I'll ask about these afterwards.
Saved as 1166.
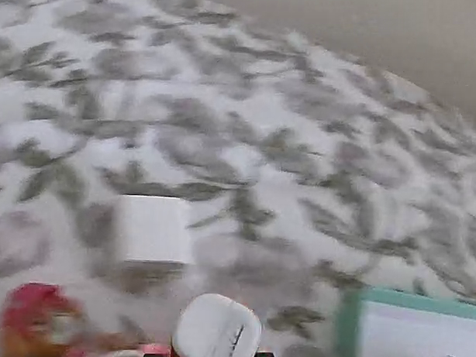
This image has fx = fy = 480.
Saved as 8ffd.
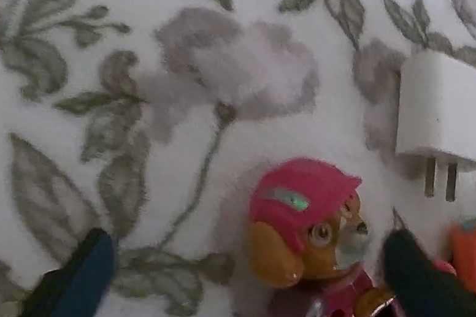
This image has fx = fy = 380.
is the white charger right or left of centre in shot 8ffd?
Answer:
right
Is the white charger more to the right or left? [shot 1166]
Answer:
left
